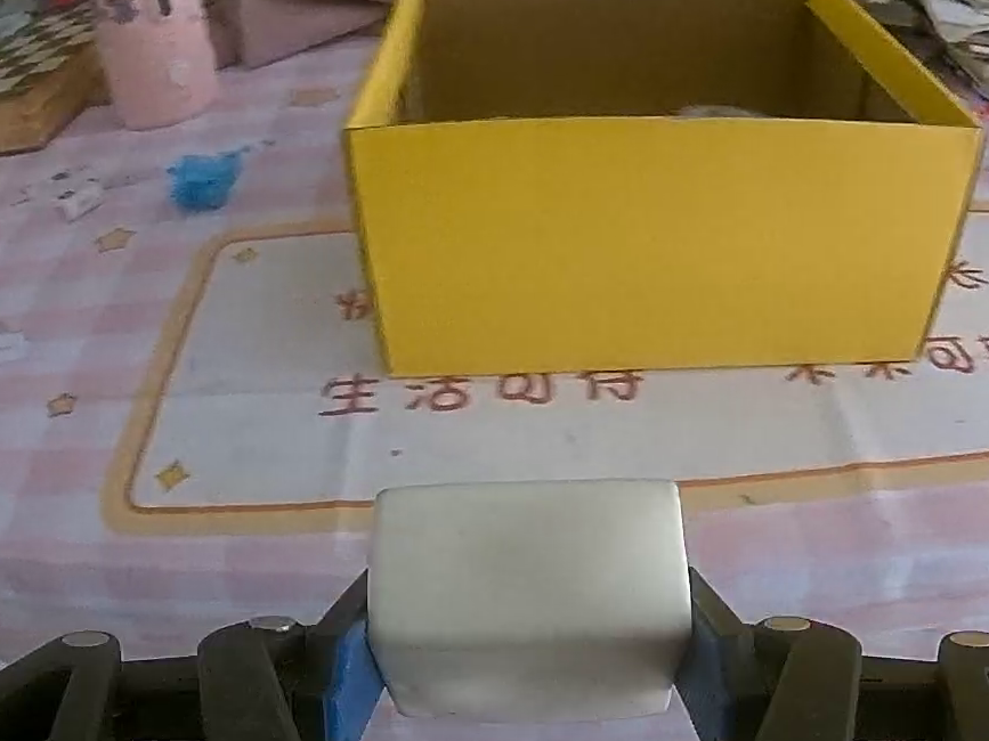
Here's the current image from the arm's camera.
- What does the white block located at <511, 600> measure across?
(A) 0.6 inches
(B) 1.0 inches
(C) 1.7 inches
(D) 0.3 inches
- C
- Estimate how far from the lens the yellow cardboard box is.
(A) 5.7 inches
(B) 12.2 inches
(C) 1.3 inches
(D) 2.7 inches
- B
